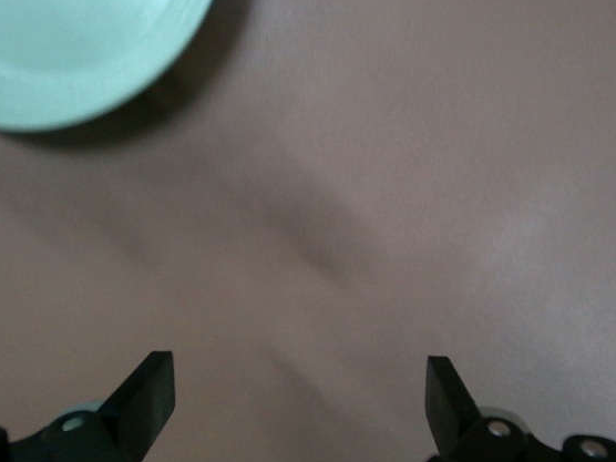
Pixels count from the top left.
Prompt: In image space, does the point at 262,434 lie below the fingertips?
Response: yes

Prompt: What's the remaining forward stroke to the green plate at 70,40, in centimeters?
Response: 5.9 cm

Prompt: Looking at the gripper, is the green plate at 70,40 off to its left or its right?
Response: left

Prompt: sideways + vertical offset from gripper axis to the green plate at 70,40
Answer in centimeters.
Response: 11.7 cm to the left, 14.4 cm up

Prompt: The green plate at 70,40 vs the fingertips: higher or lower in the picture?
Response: higher

